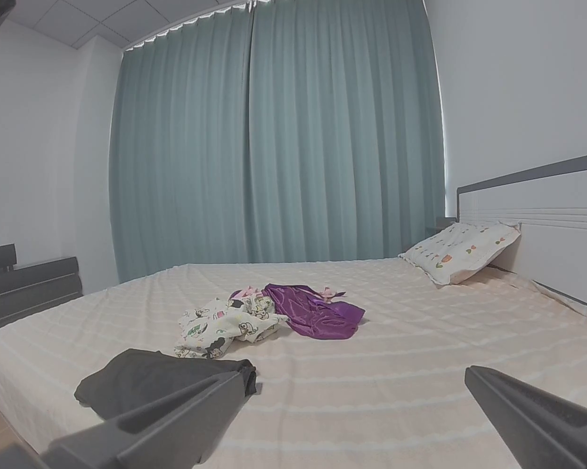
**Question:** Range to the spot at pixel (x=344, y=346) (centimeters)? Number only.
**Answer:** 50.6

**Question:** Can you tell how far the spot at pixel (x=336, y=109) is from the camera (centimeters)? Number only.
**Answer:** 182.3

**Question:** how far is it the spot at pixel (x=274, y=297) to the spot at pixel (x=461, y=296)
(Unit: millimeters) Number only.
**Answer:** 621

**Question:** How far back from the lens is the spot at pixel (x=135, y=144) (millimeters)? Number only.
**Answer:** 2328

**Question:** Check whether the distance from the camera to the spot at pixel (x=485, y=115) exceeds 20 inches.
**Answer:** Yes

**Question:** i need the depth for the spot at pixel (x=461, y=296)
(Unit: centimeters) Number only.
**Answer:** 67.4

